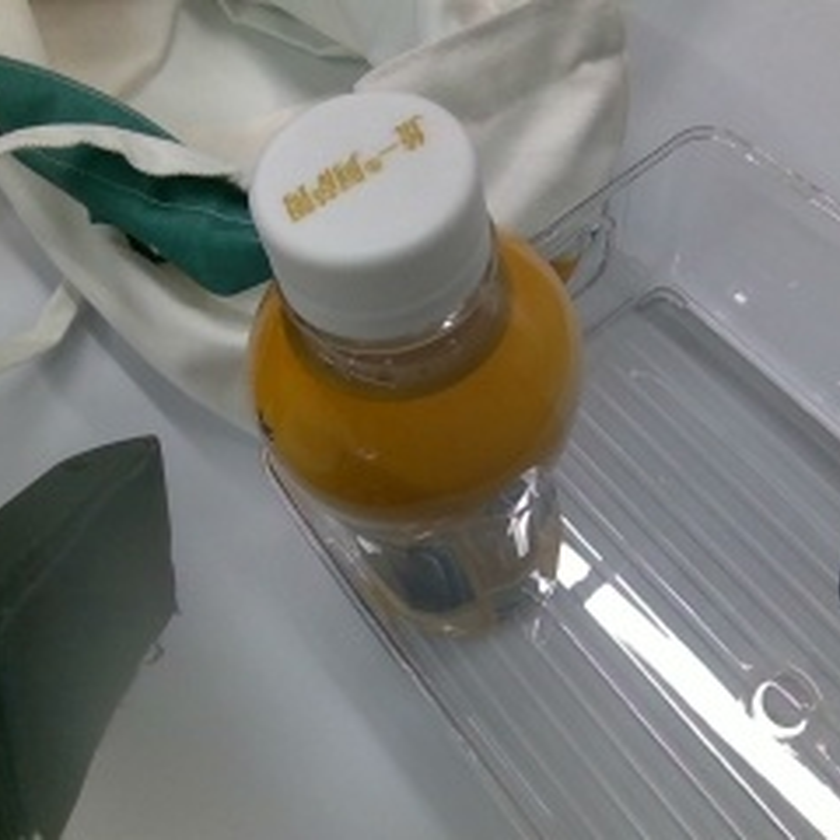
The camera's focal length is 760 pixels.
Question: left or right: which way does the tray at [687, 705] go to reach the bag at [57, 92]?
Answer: left

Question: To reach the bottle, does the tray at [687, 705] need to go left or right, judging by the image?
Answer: left

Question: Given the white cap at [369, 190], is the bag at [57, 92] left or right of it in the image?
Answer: left

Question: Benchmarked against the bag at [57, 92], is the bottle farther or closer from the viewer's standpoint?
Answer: closer

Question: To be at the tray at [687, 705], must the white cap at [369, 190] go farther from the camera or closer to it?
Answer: farther

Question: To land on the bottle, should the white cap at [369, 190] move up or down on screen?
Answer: down

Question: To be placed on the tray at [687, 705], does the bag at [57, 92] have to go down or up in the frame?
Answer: down

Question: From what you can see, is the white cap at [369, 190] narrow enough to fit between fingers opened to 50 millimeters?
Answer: yes

